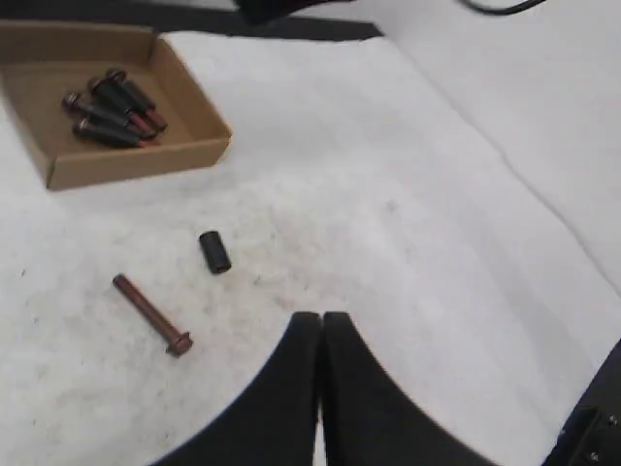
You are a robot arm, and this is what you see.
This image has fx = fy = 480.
Camera-to-spot at pixel column 468, row 155 range in millimetres? Answer in a sentence. I'd say 746 millimetres.
Roughly how far is the spot at pixel column 528, row 172 from the spot at pixel column 143, row 83 in the actual scene in millimetres? Answer in a sentence. I'd say 598 millimetres.
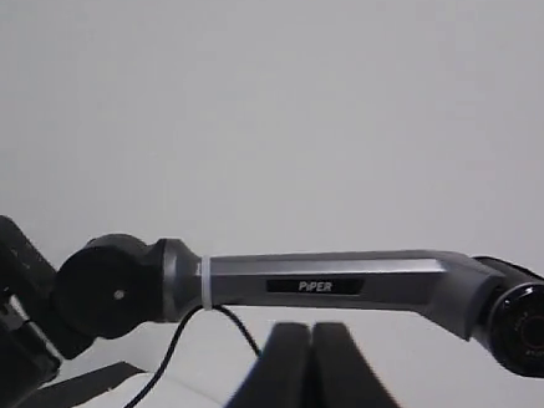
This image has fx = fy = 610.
Camera-to-spot at pixel column 375, row 394 range in millimetres? Answer in a sentence. I'd say 88 millimetres.
Roughly how far is the spot at pixel column 513, row 321 from the spot at pixel column 372, row 60 in the actual scene in millimetres? Answer in a sentence. I'd say 473 millimetres.
